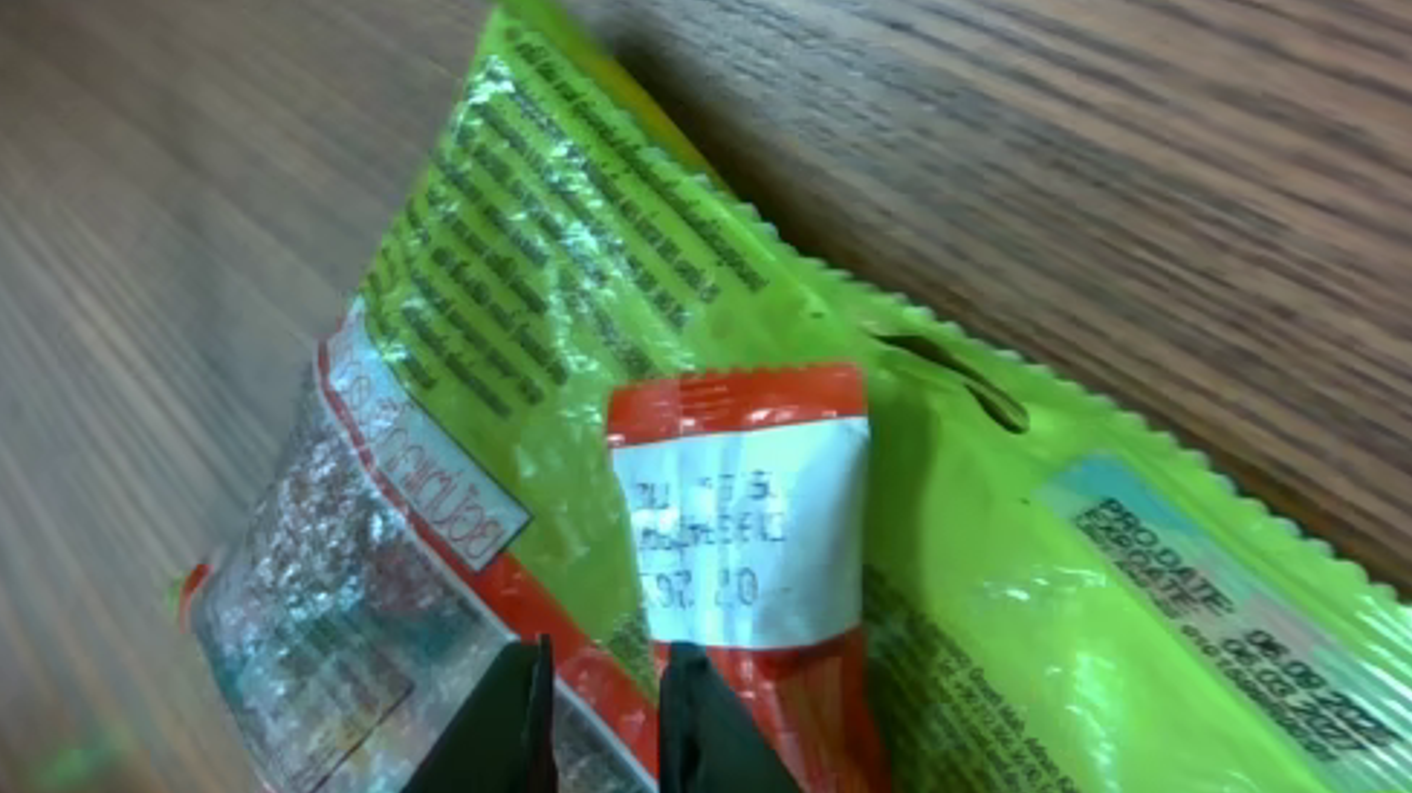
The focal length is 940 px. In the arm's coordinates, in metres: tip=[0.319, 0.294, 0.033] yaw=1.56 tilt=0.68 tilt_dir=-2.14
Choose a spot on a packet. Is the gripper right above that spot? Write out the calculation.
Packet: at (739, 444)
Spot straight below the gripper: (712, 615)
Offset right in the picture ≈ 0.003 m
Offset up in the picture ≈ 0.021 m
Picture right, in the arm's axes = (cos(yaw), sin(yaw)) = (cos(1.56), sin(1.56)) = (0.011, 1.000)
Picture up, in the arm's axes = (-sin(yaw), cos(yaw)) = (-1.000, 0.011)
Move = offset right × picture right + offset up × picture up = 0.003 × (0.011, 1.000) + 0.021 × (-1.000, 0.011) = (-0.021, 0.003) m
New position = tip + move = (0.319, 0.294) + (-0.021, 0.003) = (0.298, 0.297) m
Distance to move = √((-0.021)² + 0.003²) = 0.021 m
Lined up (within 0.02 m)? 0.021 ≥ 0.02, so no
